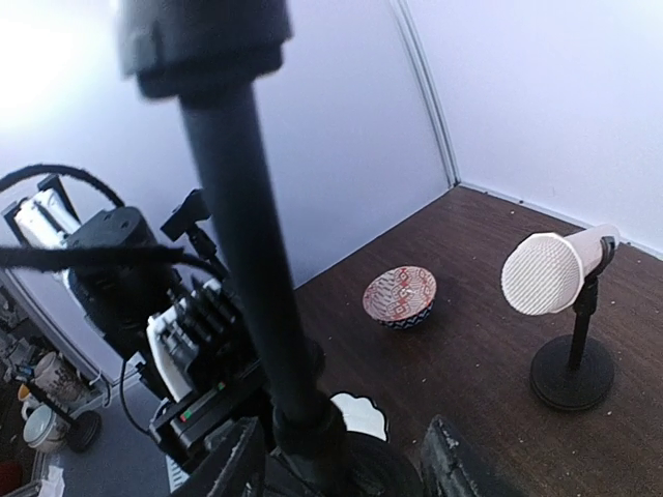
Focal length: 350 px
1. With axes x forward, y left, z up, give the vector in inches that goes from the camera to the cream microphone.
(6.7, -4.5, -0.6)
